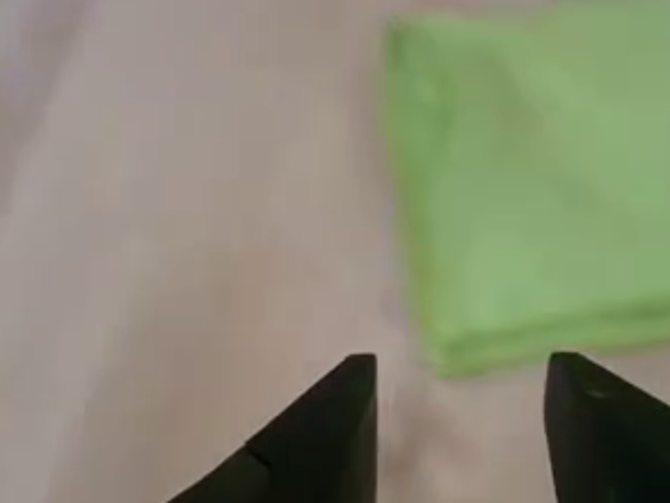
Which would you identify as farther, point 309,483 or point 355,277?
point 355,277

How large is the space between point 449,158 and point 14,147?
0.240m

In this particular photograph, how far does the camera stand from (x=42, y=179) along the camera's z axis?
1.340 feet

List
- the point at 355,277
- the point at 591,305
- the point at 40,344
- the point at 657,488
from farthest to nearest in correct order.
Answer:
the point at 40,344 → the point at 355,277 → the point at 591,305 → the point at 657,488

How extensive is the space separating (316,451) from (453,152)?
0.928 ft

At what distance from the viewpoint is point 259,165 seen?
37.2cm

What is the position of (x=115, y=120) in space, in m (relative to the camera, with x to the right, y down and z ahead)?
(-0.115, -0.070, 0.402)

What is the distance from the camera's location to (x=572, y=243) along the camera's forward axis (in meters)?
0.320

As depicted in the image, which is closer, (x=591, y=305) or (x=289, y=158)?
(x=591, y=305)

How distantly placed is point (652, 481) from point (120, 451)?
0.334 meters

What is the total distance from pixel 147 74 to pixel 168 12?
0.117 feet

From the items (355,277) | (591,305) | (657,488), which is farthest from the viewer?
(355,277)

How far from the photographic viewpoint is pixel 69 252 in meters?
0.394

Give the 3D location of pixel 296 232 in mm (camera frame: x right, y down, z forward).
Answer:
(-18, -9, 360)

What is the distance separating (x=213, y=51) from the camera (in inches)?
15.46

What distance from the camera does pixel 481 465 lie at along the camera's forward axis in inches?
12.36

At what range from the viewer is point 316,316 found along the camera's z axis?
34.9 cm

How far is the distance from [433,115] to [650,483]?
29.3 cm

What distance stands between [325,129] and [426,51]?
6.1cm

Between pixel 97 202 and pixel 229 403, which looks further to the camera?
pixel 97 202

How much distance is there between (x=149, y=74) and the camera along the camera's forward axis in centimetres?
40.1

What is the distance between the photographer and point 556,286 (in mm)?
318

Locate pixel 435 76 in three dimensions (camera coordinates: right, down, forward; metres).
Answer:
(0.048, -0.083, 0.351)
